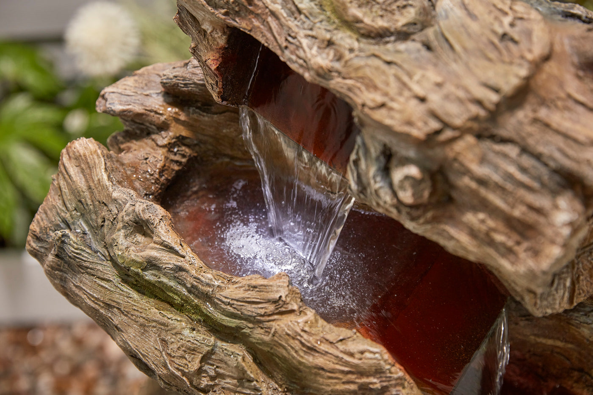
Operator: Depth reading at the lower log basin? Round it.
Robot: It's roughly 16 in from the lens.
